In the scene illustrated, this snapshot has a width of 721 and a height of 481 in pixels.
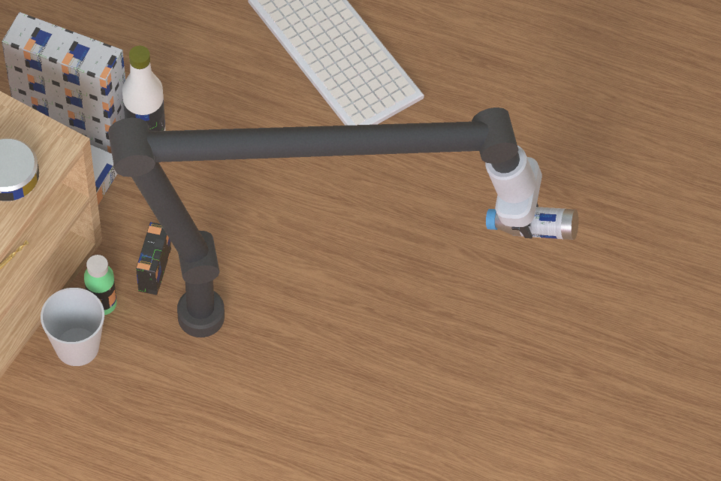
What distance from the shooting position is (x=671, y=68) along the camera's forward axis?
367.8cm

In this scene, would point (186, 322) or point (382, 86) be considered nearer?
point (186, 322)

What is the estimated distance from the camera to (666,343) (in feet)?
11.282

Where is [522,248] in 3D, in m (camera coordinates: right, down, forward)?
(0.243, 0.012, 3.509)

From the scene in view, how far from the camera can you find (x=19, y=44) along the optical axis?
3.401 meters

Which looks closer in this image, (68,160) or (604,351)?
(68,160)

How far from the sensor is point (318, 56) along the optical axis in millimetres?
3646

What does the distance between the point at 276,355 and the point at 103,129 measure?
435mm

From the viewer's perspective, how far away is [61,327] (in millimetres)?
3394

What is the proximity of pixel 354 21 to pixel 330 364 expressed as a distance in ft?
1.955

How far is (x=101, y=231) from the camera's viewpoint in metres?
3.463

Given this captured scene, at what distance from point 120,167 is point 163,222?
18.5 cm

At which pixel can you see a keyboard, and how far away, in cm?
[340, 58], 364.6 cm

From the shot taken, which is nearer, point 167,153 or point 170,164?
point 167,153

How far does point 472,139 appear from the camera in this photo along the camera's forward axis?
3.127 m

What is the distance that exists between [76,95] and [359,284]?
0.503m

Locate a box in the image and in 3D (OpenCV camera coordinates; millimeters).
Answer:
[65, 77], at (-431, -239, 3416)

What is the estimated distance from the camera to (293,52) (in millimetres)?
3651

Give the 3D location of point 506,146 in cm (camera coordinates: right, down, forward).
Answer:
(19.6, -12.5, 313.4)
